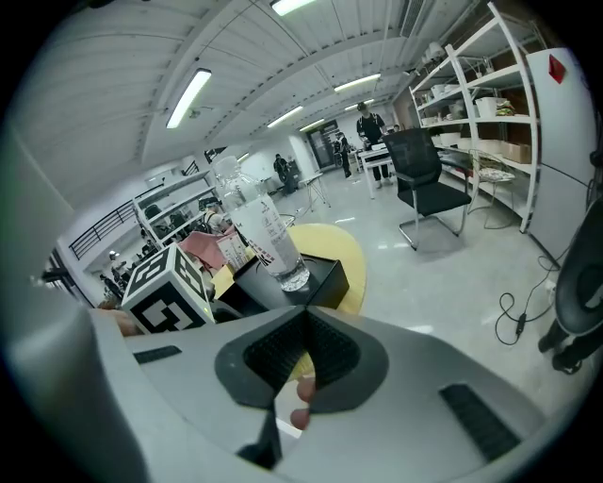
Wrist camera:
Estimate the real-world distance between pixel (208,255) and pixel (247,200). Report lengths in m.
=> ~1.97 m
Find the distance between pixel (317,229) and the camera. Report lengths in m.
=> ~0.55 m
Which is nearer to the camera, would you say: pixel (343,208) or pixel (334,275)?
=> Pixel (334,275)
Estimate how far pixel (334,275) lies from pixel (265,109) in the physical scene. Report lengths in m.
=> ~4.93 m
